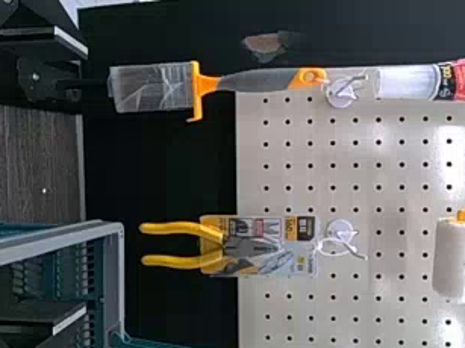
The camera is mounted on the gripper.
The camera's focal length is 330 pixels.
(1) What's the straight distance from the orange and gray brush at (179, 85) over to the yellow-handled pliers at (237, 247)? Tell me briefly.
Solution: roughly 19.4 centimetres
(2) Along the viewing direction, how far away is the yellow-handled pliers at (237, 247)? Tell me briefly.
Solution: Somewhere near 37.8 centimetres.
